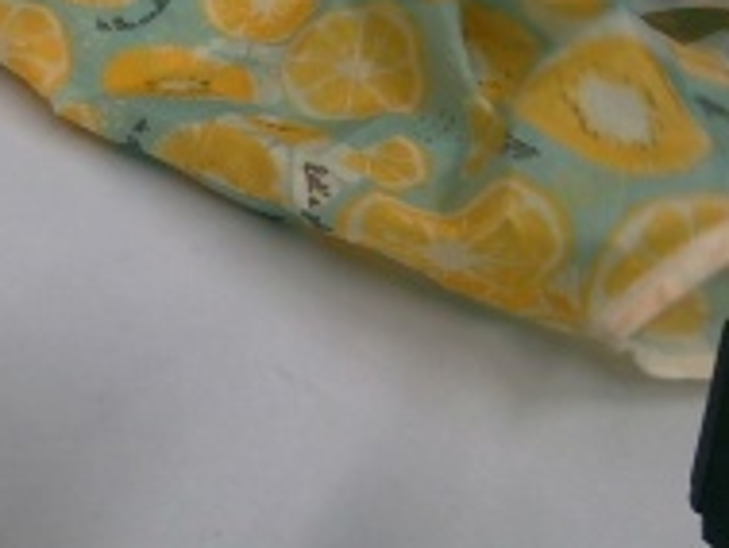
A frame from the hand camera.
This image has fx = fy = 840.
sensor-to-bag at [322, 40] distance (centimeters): 26.5
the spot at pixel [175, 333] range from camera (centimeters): 19.8
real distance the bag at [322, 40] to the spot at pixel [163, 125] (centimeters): 6.4
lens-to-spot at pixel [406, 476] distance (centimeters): 18.8
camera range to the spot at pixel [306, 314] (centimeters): 21.2
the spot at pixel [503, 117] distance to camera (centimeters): 22.0
